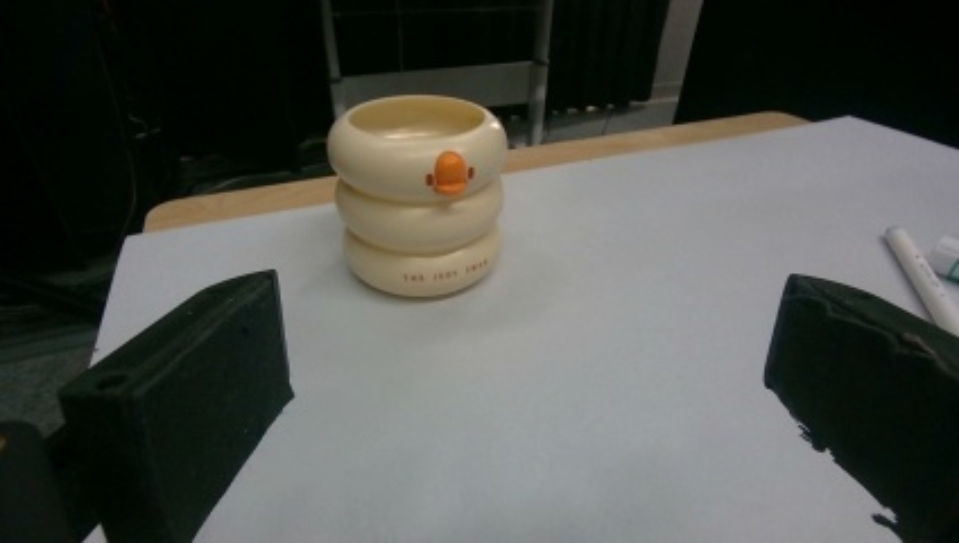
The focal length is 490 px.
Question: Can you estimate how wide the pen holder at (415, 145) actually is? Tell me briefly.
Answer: I'd put it at 3.8 inches.

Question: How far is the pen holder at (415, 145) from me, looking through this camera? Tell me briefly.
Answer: 9.9 inches.

